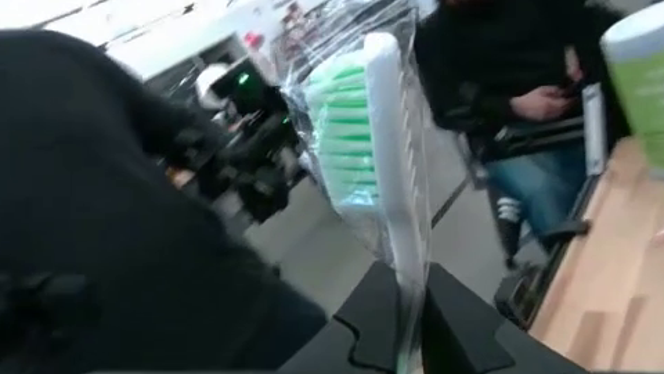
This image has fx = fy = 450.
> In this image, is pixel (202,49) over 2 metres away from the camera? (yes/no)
Yes
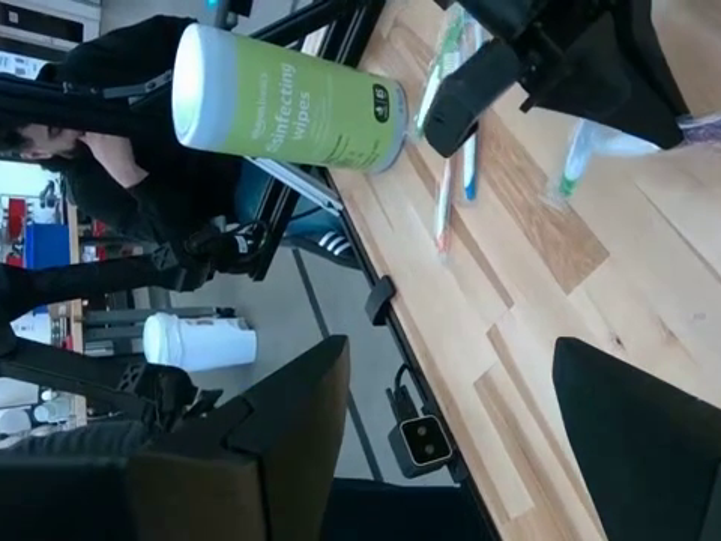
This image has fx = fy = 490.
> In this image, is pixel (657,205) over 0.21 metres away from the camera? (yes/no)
Yes
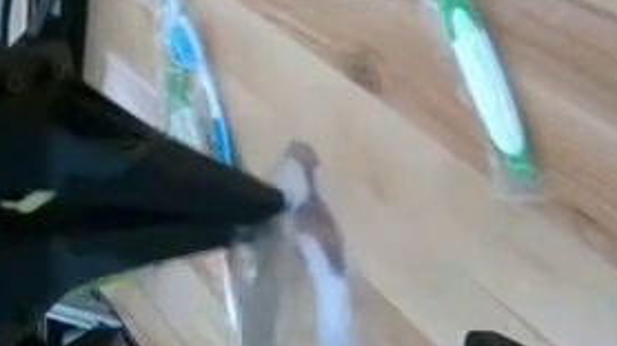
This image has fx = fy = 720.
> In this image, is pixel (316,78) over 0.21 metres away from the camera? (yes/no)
Yes
